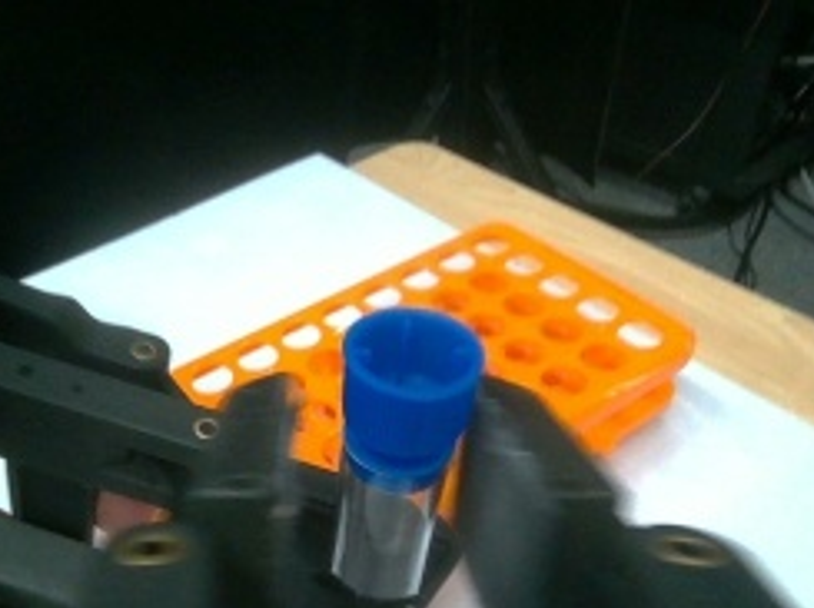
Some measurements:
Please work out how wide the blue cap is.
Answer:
0.015 m wide.
